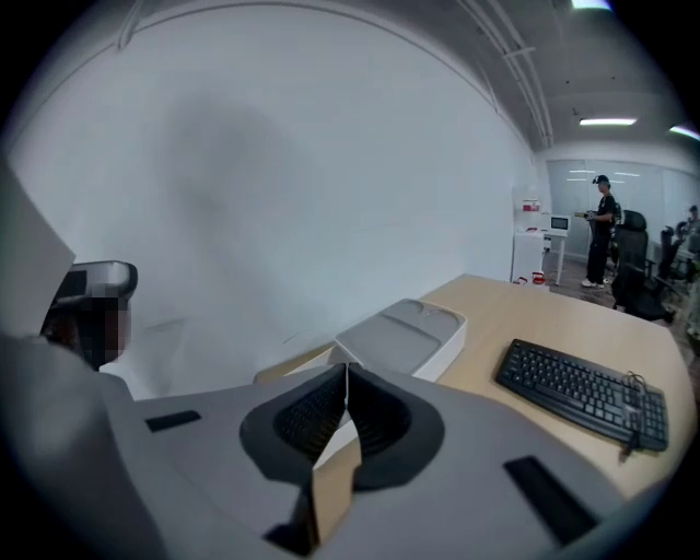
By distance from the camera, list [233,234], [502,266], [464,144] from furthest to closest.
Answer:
[502,266] > [464,144] > [233,234]

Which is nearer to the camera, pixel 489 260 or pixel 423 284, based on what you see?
pixel 423 284

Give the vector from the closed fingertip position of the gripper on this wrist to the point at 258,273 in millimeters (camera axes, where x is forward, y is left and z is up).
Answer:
(263, 213, 75)

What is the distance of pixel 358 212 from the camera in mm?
453

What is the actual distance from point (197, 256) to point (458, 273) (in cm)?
101.5

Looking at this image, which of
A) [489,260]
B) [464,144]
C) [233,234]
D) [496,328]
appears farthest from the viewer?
[489,260]

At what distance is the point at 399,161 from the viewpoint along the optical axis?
0.477 meters

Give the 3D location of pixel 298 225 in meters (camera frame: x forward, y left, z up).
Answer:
(0.389, 0.129, 0.142)

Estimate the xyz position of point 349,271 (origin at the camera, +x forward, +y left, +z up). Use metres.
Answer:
(0.480, 0.002, 0.033)

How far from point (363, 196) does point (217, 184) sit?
1.248 ft

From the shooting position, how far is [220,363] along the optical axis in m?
0.357

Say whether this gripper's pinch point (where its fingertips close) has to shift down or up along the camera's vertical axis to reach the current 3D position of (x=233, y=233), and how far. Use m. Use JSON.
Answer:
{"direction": "up", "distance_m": 0.167}

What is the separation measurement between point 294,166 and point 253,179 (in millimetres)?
106

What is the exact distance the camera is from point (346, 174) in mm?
412

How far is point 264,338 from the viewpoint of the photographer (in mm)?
403

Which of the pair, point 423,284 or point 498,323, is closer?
point 498,323

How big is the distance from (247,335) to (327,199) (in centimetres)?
41.3

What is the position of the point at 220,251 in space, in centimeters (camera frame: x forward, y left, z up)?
(31.9, 29.6, 7.4)

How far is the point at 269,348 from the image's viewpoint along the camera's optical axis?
41.5 centimetres

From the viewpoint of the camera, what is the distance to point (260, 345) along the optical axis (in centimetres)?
40.2

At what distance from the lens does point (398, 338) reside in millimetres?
328

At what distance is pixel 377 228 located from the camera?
492 millimetres

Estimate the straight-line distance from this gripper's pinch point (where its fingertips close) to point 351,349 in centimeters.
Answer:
23.4

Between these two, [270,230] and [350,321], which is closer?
[270,230]

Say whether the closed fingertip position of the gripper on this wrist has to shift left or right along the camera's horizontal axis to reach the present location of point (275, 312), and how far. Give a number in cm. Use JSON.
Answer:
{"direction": "left", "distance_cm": 18.8}

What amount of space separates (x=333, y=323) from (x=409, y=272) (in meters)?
0.330

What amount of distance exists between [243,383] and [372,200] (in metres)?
0.664
